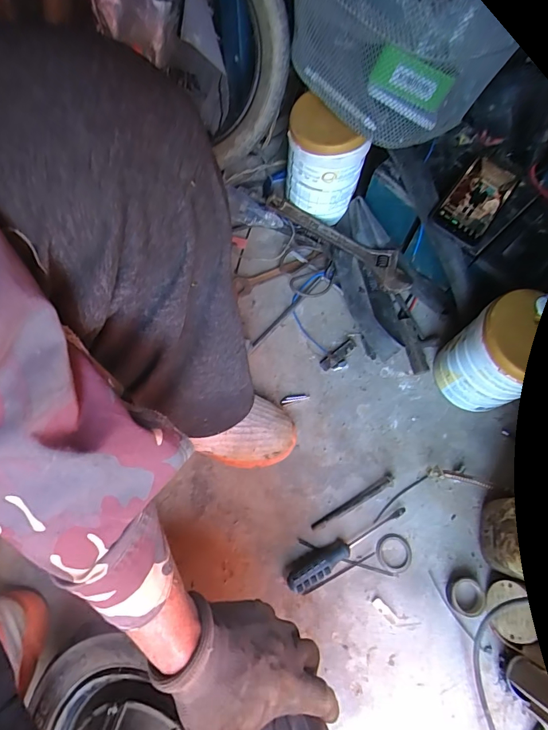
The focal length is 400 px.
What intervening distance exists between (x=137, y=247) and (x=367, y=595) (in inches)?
21.37

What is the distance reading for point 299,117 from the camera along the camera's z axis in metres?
0.596

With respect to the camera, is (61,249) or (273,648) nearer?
(61,249)

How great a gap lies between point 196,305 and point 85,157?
16.3 centimetres

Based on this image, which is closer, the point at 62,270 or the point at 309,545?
the point at 62,270

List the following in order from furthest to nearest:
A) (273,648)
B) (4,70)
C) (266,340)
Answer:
(266,340) > (273,648) > (4,70)

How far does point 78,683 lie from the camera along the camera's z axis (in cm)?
40.5

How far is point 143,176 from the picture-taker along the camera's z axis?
0.591ft

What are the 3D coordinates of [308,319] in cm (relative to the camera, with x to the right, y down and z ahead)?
(5.9, -7.7, 68.2)

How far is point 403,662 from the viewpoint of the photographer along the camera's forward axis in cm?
52.3

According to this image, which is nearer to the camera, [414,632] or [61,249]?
[61,249]

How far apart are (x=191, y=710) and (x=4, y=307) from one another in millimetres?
309

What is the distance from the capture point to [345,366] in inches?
25.73

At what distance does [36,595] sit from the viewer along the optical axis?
0.536 m

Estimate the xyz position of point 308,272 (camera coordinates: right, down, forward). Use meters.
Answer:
(0.060, -0.160, 0.698)

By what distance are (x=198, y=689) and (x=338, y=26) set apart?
0.676 meters

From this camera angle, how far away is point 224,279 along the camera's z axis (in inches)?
11.48

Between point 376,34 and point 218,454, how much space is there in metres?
0.537

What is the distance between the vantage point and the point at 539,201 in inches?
23.89

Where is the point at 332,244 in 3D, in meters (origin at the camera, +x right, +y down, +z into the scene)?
(0.101, -0.208, 0.696)

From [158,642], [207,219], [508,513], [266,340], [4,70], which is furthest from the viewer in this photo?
[266,340]

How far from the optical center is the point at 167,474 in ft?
0.862

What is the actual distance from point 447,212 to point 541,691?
610mm
